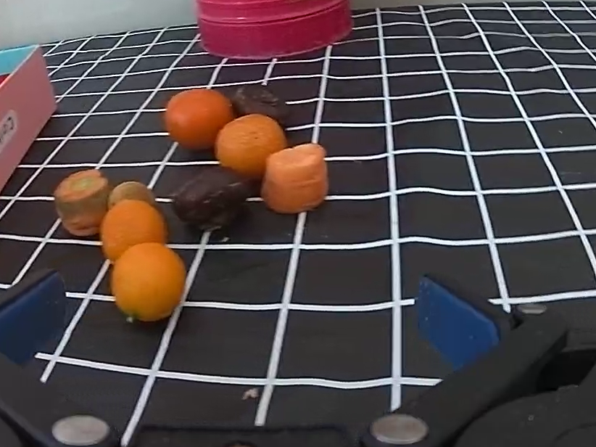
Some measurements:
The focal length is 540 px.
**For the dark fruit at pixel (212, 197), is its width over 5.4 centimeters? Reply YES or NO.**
NO

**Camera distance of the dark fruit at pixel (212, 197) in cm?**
about 26 centimeters

